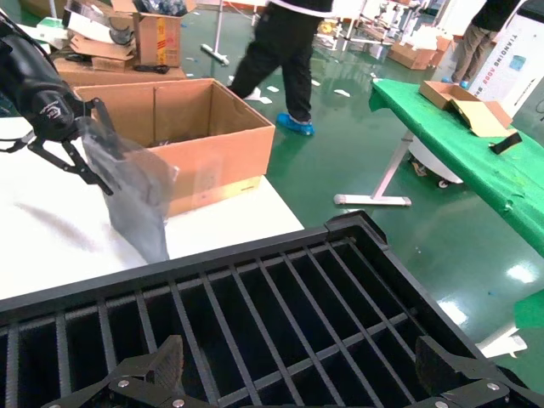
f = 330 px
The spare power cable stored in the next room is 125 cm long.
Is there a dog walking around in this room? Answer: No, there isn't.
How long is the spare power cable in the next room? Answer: 125 cm
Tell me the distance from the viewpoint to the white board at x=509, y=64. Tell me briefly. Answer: Its depth is about 1.96 metres.
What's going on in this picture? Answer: In a busy workspace with a shiny green floor, a black robotic gripper holds a greyish plastic bag near an open cardboard box and a black divided bin, while people stand or walk in the background.
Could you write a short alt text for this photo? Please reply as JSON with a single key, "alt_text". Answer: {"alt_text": "A robot arm holds a grey plastic bag beside an open cardboard box, with a black slotted bin in the foreground."}
